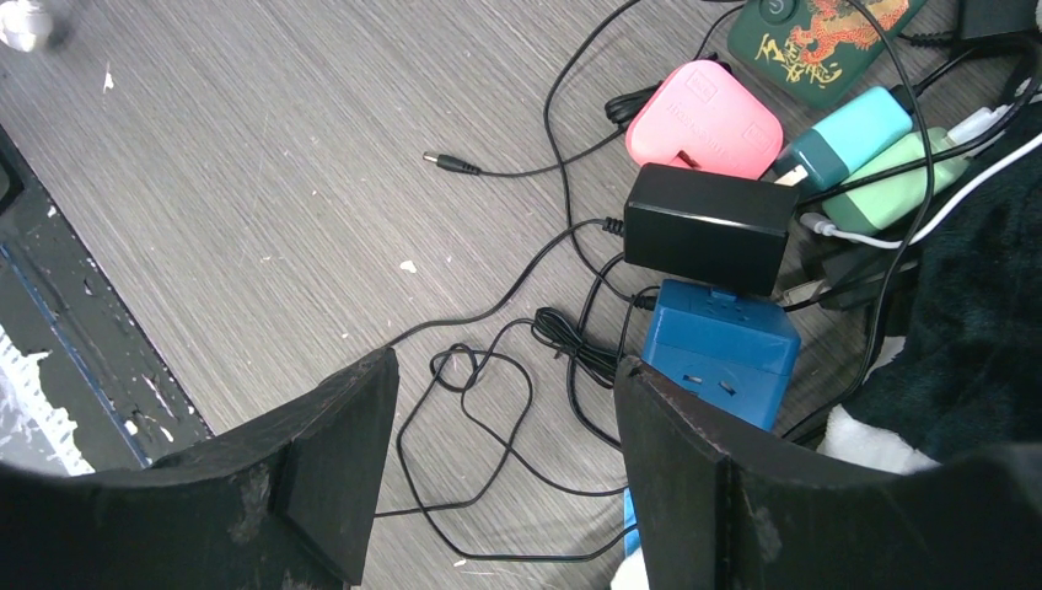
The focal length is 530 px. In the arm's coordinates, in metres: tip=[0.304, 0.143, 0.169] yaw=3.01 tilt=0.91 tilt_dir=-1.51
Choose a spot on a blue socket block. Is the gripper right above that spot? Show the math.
Blue socket block: at (721, 344)
Spot straight below the gripper: (572, 338)
Offset right in the image ≈ 0.069 m
Offset up in the image ≈ 0.001 m
Image right, in the arm's axes = (cos(yaw), sin(yaw)) = (cos(3.01), sin(3.01)) = (-0.991, 0.131)
Image up, in the arm's axes = (-sin(yaw), cos(yaw)) = (-0.131, -0.991)
Move = offset right * image right + offset up * image up = 0.069 * (-0.991, 0.131) + 0.001 * (-0.131, -0.991) = (-0.069, 0.008) m
Target = tip + move = (0.304, 0.143) + (-0.069, 0.008) = (0.235, 0.151) m
Distance to move = sqrt((-0.069)^2 + 0.008^2) = 0.069 m
Lined up (within 0.02 m)? 0.069 >= 0.02, so no
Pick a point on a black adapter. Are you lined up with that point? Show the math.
Black adapter: at (707, 220)
Spot straight below the gripper: (572, 338)
Offset right in the image ≈ 0.065 m
Offset up in the image ≈ 0.053 m
Image right, in the arm's axes = (cos(yaw), sin(yaw)) = (cos(3.01), sin(3.01)) = (-0.991, 0.131)
Image up, in the arm's axes = (-sin(yaw), cos(yaw)) = (-0.131, -0.991)
Move = offset right * image right + offset up * image up = 0.065 * (-0.991, 0.131) + 0.053 * (-0.131, -0.991) = (-0.071, -0.044) m
Target = tip + move = (0.304, 0.143) + (-0.071, -0.044) = (0.233, 0.099) m
Distance to move = sqrt((-0.071)^2 + (-0.044)^2) = 0.084 m
Lined up (within 0.02 m)? 0.084 >= 0.02, so no
